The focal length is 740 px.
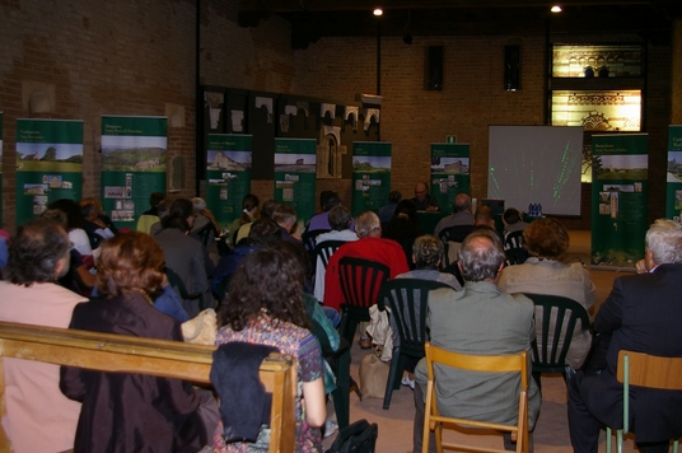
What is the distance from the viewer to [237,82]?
543 inches

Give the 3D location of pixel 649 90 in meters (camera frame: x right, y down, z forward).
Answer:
(6.35, -2.80, 15.45)

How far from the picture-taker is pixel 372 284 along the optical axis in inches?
198

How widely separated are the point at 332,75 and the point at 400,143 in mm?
2155

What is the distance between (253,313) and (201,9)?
35.7 feet

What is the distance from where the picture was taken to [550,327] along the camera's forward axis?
3876mm

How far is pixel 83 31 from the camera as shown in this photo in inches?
371

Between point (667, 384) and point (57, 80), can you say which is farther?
point (57, 80)

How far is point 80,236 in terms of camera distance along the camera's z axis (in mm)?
5419

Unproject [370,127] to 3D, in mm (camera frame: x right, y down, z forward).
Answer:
(644, -2138, 16088)

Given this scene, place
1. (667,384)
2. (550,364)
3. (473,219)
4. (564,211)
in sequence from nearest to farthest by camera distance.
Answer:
(667,384)
(550,364)
(473,219)
(564,211)

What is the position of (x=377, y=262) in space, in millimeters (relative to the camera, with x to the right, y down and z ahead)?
(240, 240, 4988)

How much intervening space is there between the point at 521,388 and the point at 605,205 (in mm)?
7771

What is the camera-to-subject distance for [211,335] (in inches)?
108

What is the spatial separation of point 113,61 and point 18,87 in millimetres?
1984

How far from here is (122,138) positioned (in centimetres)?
797

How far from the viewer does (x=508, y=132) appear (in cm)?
1347

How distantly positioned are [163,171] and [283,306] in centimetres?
603

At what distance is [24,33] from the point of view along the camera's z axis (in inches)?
329

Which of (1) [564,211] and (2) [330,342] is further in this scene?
(1) [564,211]

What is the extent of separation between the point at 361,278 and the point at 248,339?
271cm

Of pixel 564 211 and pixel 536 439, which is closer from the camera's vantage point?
pixel 536 439

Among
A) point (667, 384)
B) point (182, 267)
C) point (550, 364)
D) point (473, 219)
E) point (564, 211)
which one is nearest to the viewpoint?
point (667, 384)
